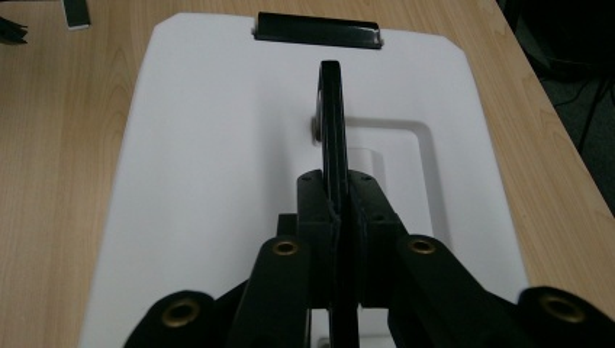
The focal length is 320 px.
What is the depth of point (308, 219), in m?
0.077
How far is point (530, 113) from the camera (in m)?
0.357
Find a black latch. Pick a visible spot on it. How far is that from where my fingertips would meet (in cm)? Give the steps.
Where the fingertips would meet: at (331, 192), depth ≈ 11.2 cm
Black latch: at (316, 29), depth ≈ 16.4 cm
Ahead = object depth − fingertip depth = 16.4 − 11.2 = 5.2 cm
Right of the fingertips ≈ -0.4 cm
Down from the fingertips ≈ -8.1 cm
Total distance = √(ahead² + right² + down²) = √(5.2² + (-0.4)² + (-8.1)²) = 9.6 cm
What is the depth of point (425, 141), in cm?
15.7
